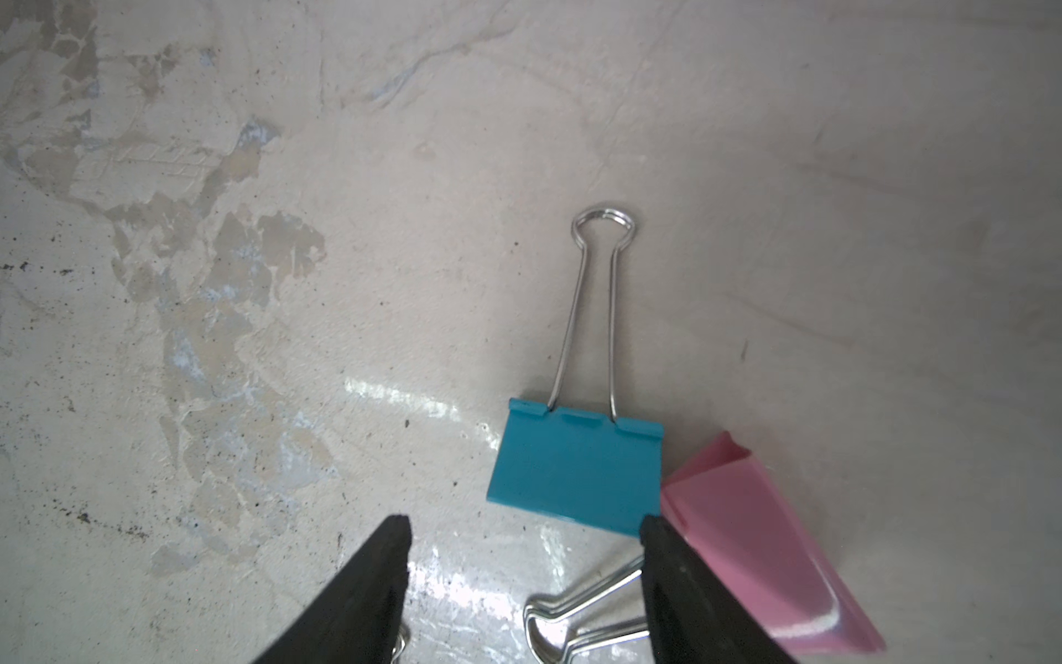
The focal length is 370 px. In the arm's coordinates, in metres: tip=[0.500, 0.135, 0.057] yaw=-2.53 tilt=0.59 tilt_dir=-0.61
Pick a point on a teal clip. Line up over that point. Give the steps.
Teal clip: at (577, 466)
Spot straight below the gripper: (540, 514)
Offset right in the image ≈ 0.010 m
Offset up in the image ≈ 0.013 m
Image right, in the arm's axes = (cos(yaw), sin(yaw)) = (cos(-2.53), sin(-2.53)) = (-0.819, -0.574)
Image up, in the arm's axes = (-sin(yaw), cos(yaw)) = (0.574, -0.819)
Move = offset right * image right + offset up * image up = 0.010 * (-0.819, -0.574) + 0.013 * (0.574, -0.819) = (-0.001, -0.016) m
New position = tip + move = (0.500, 0.135) + (-0.001, -0.016) = (0.499, 0.119) m
Length of the move = sqrt((-0.001)^2 + (-0.016)^2) = 0.016 m
Lined up before moving (within 0.02 m)? 0.016 < 0.02, so yes
